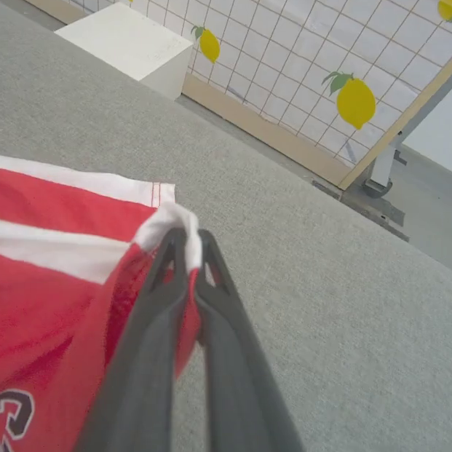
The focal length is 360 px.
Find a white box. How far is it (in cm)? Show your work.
Location: (131, 46)
Endpoints: (85, 16), (185, 73)
Size in the image = √((185 - 85)² + (73 - 16)²) = 115 px
Physical size ≈ 25.2 cm
Depth = focal length × physical size / size in the image = 360 × 25.2 / 115 = 78.9 cm
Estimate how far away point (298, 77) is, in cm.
72.7
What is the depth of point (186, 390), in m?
0.184
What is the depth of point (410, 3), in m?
0.550
